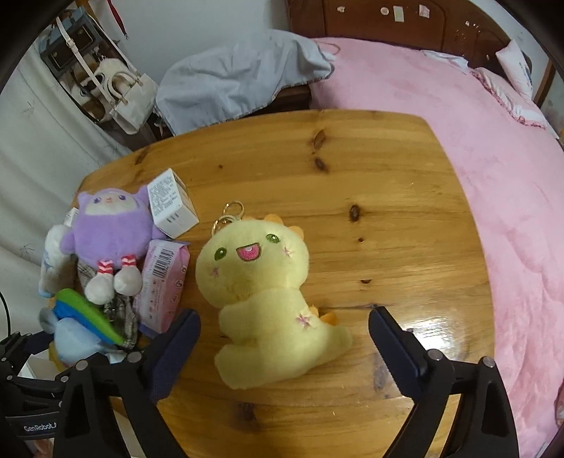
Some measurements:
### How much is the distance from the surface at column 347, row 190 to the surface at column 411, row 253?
That's roughly 7.5 cm.

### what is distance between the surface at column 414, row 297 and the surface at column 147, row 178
About 30.8 cm, straight-line.

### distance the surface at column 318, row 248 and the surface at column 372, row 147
Around 11.8 cm.

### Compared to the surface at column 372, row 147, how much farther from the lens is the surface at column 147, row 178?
4.1 cm behind.

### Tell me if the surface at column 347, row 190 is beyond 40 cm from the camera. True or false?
false

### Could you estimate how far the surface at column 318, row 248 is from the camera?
15.9 cm or so.

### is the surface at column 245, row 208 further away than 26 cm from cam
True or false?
false

